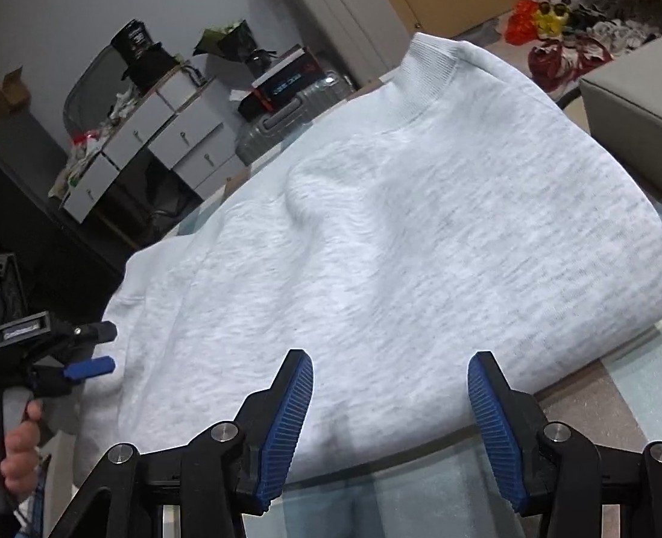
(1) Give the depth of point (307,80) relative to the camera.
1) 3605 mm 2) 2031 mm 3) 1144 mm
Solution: 3
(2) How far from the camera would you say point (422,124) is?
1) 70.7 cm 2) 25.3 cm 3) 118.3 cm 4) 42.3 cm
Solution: 2
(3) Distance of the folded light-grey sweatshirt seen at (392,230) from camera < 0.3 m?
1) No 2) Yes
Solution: 2
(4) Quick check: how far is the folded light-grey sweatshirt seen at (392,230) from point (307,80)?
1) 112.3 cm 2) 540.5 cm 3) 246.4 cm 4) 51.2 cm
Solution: 1
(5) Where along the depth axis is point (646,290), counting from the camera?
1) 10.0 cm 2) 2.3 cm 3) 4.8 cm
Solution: 1
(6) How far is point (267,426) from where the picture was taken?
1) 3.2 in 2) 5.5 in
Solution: 1
